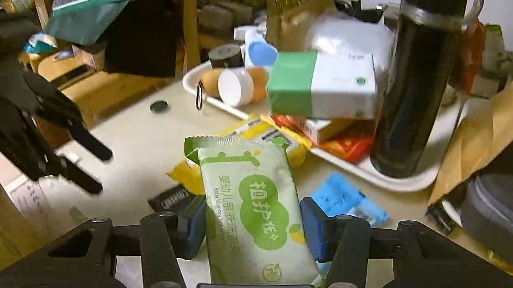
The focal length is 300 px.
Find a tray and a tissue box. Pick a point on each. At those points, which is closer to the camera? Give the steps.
Tray: pixel (424, 177), depth ≈ 31.7 cm
Tissue box: pixel (312, 84), depth ≈ 34.9 cm
Depths: 31.7 < 34.9
Answer: tray
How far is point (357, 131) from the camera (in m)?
0.39
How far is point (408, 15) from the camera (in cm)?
23.7
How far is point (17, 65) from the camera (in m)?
0.24
